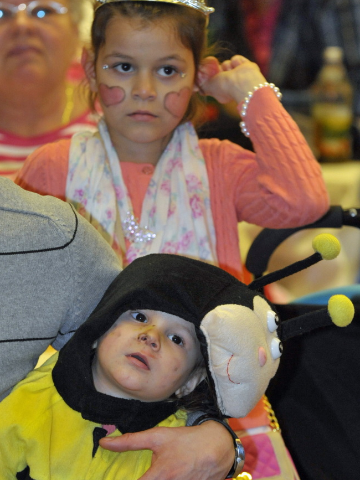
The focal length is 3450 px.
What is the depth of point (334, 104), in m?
5.001
